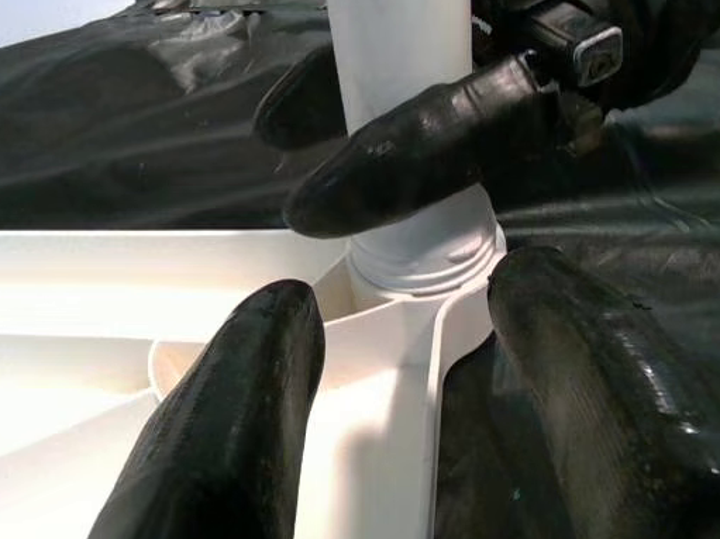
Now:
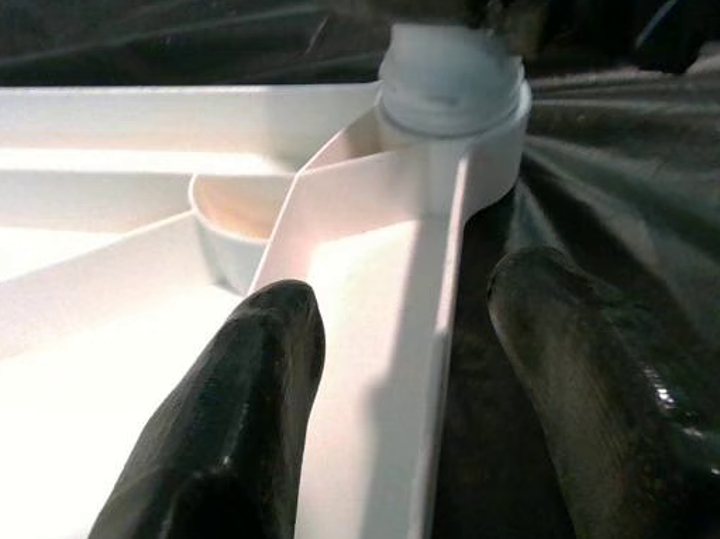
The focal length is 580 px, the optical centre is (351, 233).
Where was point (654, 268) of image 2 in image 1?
hidden
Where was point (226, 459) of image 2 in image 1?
on the gripper
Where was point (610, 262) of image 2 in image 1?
hidden
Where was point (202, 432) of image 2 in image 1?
on the gripper
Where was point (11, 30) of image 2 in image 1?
out of view
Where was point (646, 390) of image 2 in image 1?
on the gripper
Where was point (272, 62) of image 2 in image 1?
[244, 182]
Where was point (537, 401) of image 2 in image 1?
on the gripper
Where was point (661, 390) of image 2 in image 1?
on the gripper
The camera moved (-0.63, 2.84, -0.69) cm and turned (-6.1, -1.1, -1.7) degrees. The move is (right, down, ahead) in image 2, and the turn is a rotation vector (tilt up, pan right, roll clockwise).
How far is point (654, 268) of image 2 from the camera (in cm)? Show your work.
Same point in image 1: hidden, so can't triangulate
Depth: about 18.1 cm
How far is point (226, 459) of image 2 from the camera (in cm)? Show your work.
Same point in image 1: it moves with the camera, so can't triangulate
Depth: about 5.9 cm
